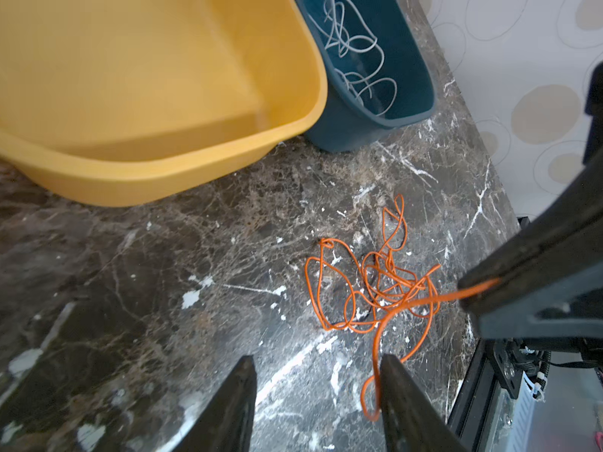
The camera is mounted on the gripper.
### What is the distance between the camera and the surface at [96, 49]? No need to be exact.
It's 0.15 m away.

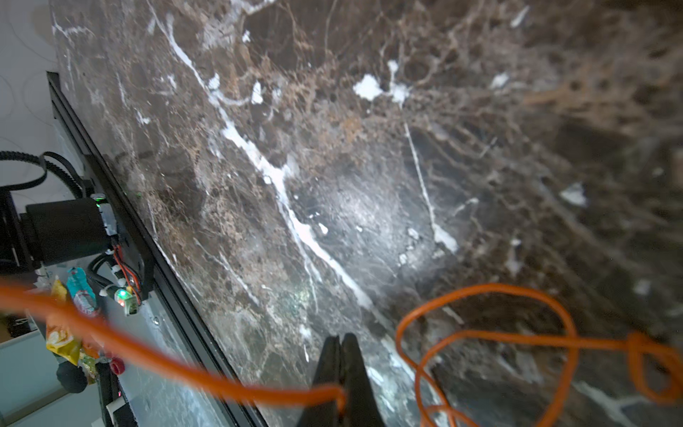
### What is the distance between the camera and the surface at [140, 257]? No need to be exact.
It's 0.24 m away.

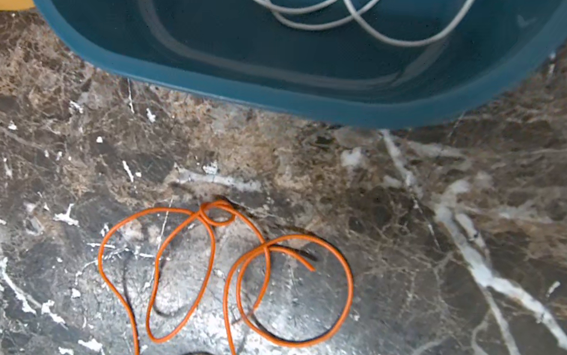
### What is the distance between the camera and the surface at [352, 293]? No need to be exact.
It's 0.18 m away.

